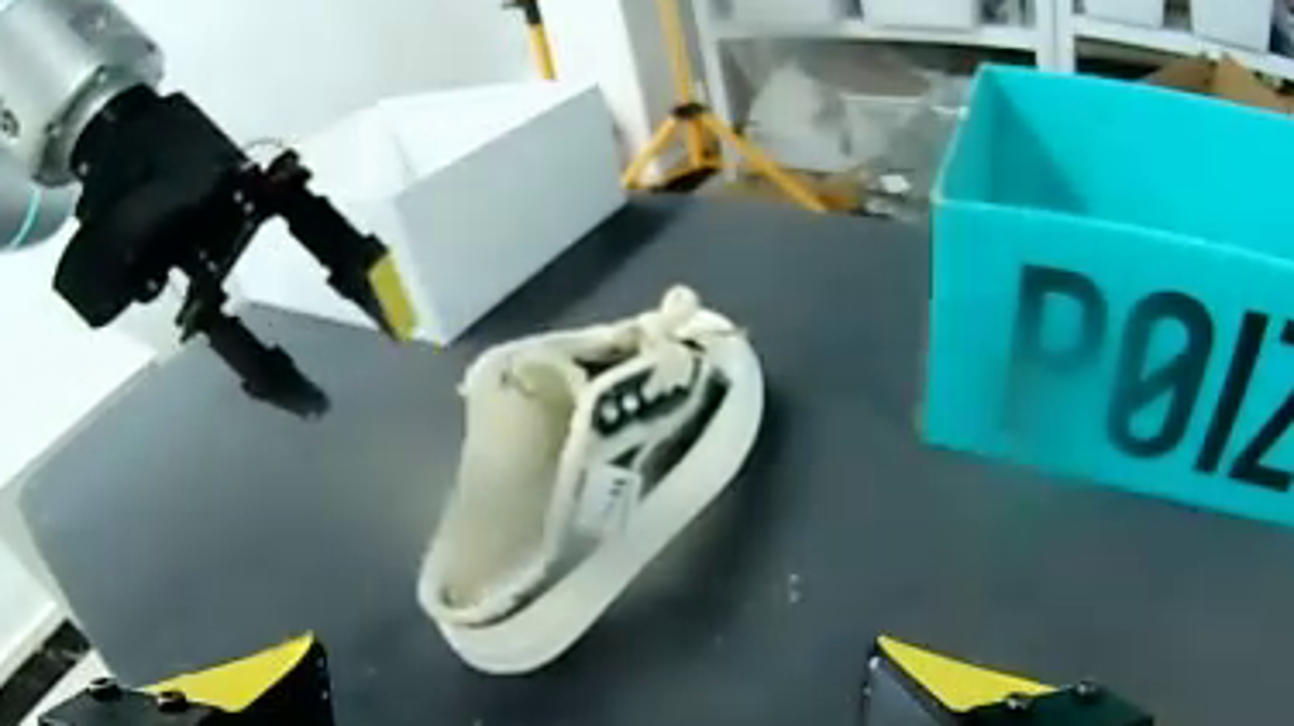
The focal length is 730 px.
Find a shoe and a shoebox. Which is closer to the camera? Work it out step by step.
Shoe: pixel (583, 462), depth ≈ 34.5 cm
Shoebox: pixel (1220, 393), depth ≈ 26.5 cm
Depths: 26.5 < 34.5
Closer to the camera: shoebox
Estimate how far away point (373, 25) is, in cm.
177.0
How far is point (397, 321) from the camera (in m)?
0.355
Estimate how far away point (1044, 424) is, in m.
0.341
